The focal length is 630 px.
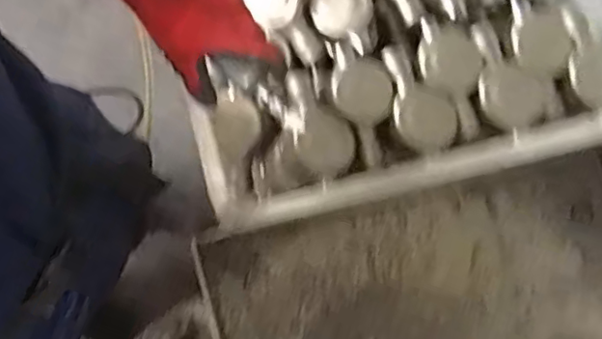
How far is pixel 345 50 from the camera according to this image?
0.789 meters

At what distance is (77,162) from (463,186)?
49.3cm

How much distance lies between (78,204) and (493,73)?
1.778 feet

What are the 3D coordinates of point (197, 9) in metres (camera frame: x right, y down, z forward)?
(-0.088, -0.137, 0.522)

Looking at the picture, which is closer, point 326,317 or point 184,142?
point 326,317

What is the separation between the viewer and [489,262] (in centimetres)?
79.7

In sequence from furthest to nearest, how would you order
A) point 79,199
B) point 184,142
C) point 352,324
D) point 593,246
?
point 184,142, point 593,246, point 352,324, point 79,199

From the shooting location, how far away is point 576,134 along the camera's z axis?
0.628m

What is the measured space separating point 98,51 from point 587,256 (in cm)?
110.7

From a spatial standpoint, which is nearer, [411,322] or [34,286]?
[34,286]

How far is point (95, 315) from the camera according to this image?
1.436 meters

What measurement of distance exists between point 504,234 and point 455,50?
0.234 m

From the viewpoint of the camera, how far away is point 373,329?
0.756 m

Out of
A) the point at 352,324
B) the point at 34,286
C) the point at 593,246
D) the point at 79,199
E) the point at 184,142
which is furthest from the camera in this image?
the point at 184,142

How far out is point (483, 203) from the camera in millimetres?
798

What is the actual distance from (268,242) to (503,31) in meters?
0.414

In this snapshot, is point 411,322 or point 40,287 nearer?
point 40,287

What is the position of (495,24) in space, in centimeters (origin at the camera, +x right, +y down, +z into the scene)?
(25.5, -19.2, 84.4)

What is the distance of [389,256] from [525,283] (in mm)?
176

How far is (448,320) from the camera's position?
2.531 feet

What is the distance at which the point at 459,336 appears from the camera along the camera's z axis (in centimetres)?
77.1

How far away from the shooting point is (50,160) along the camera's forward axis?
424 mm

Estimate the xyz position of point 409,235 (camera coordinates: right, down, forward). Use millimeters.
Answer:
(129, 78, 771)
